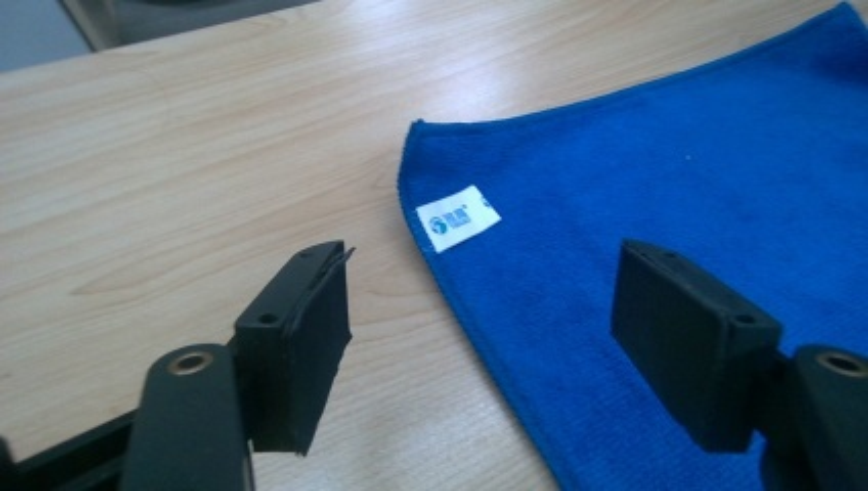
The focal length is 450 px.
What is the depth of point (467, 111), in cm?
24.1
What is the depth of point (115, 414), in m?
0.14
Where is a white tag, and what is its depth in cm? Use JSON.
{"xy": [457, 217], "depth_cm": 18.7}
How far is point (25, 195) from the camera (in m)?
0.20
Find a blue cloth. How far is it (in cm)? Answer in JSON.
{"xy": [707, 164], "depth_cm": 21.6}
